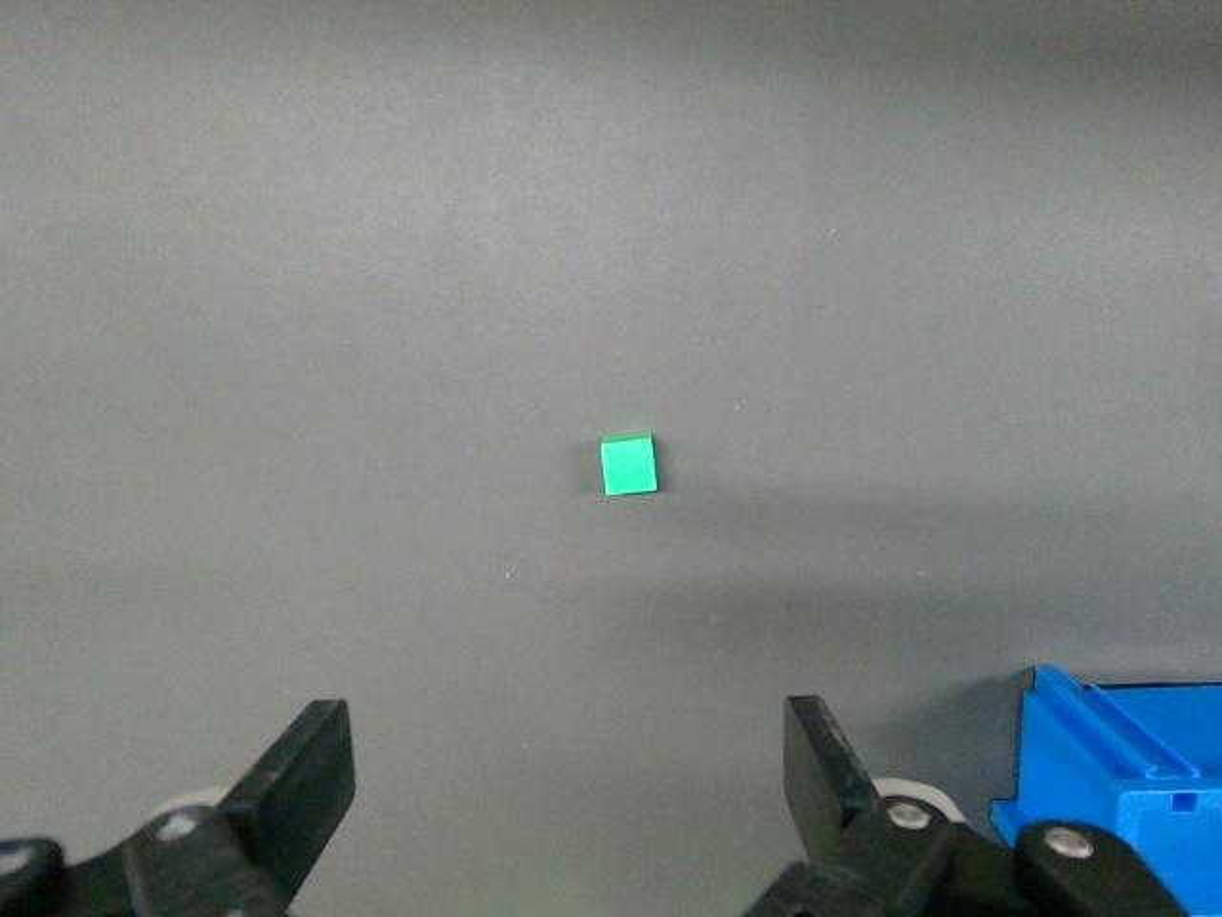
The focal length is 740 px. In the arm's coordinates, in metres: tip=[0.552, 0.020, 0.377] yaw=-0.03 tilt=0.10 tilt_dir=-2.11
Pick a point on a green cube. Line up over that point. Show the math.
Green cube: pixel (629, 465)
Spot straight below the gripper: (626, 468)
Error right in the picture ≈ 0.001 m
Error up in the picture ≈ 0.003 m
Picture right, in the arm's axes = (cos(yaw), sin(yaw)) = (cos(-0.03), sin(-0.03)) = (1.000, -0.030)
Picture up, in the arm's axes = (-sin(yaw), cos(yaw)) = (0.030, 1.000)
Move = error right * picture right + error up * picture up = 0.001 * (1.000, -0.030) + 0.003 * (0.030, 1.000) = (0.001, 0.003) m
Goal = tip + move = (0.552, 0.020) + (0.001, 0.003) = (0.553, 0.023) m
Length of the move = sqrt(0.001^2 + 0.003^2) = 0.003 m
Lined up before the move (within 0.02 m)? 0.003 < 0.02, so yes
